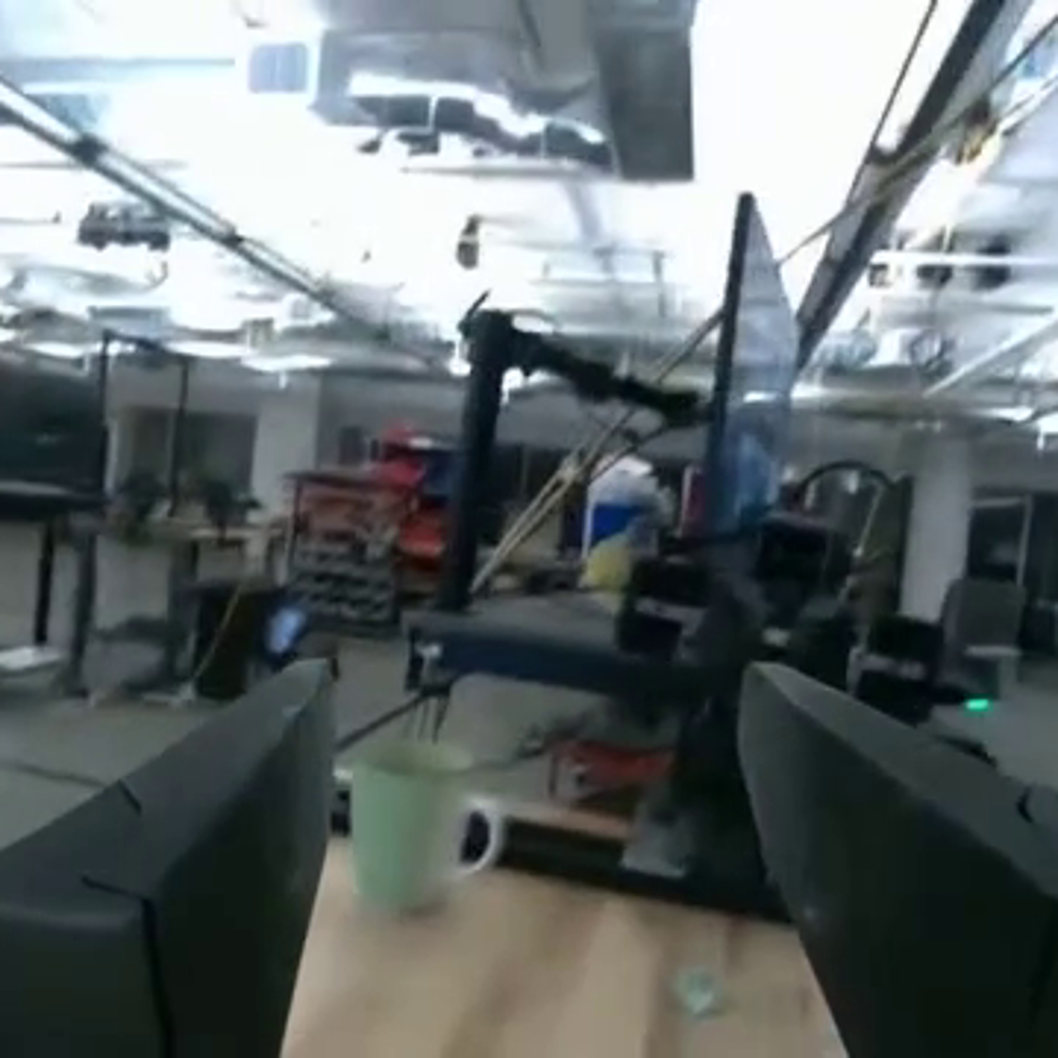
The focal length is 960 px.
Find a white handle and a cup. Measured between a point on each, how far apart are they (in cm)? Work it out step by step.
White handle: at (483, 809), depth: about 70.1 cm
Cup: at (409, 803), depth: about 65.8 cm
Gap across the image: about 5.5 cm
Depth gap = 70.1 - 65.8 = 4.3 cm
Total distance = sqrt(gap across the image^2 + depth gap^2) = sqrt(5.5^2 + 4.3^2) = 7.0 cm
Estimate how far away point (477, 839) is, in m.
0.673
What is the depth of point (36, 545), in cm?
427.6
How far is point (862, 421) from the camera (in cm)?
462.7
